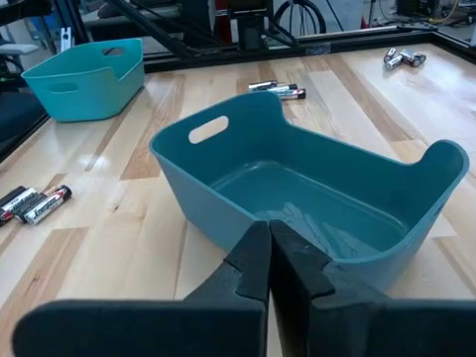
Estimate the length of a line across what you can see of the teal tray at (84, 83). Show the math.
True span ≈ 18.3 cm
Edge pixels: (31, 87), (142, 76)
Span in pixels = √((142 − 31)² + (87 − 76)²) = 112 px
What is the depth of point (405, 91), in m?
0.47
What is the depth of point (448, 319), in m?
0.04
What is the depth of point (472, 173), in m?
0.31
